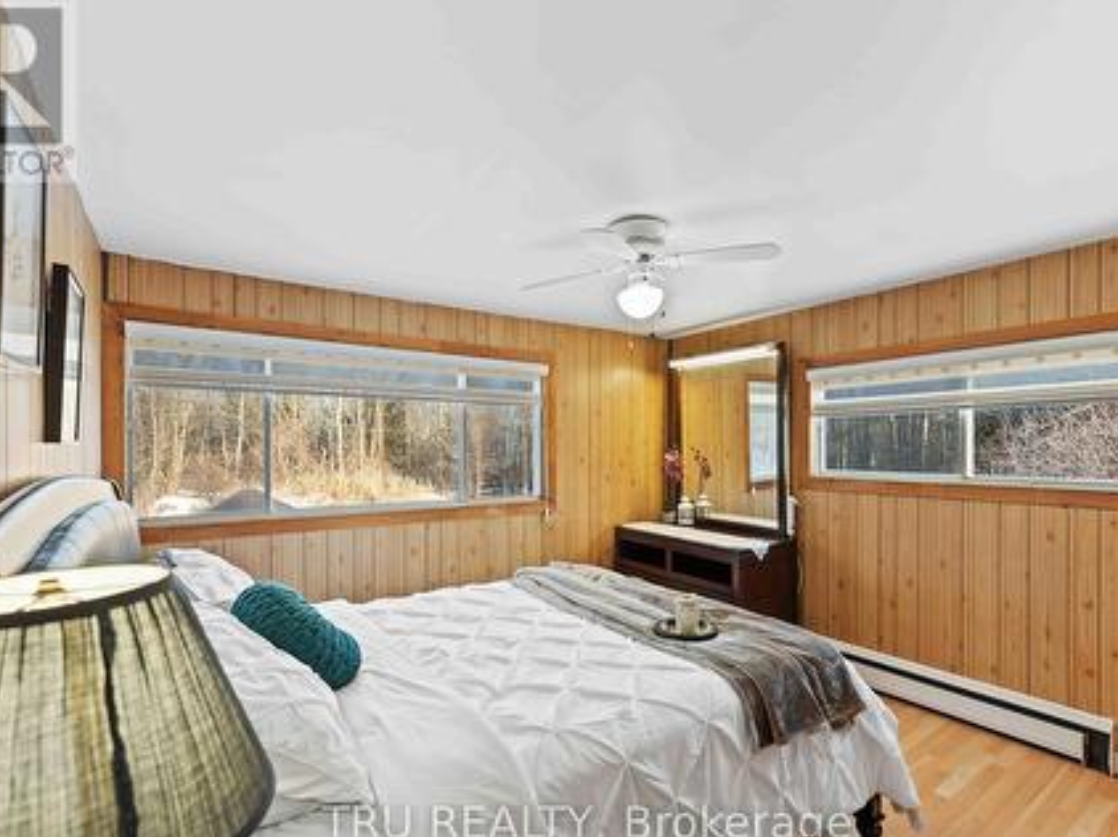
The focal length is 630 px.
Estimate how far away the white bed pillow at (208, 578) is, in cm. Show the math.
Endpoints: (162, 553), (239, 595)
True size: about 33.6 cm
Apparent size = sqrt((239 - 162)^2 + (595 - 553)^2) = 88 px
Depth = focal length * true size / apparent size = 630 * 33.6 / 88 = 240.5 cm
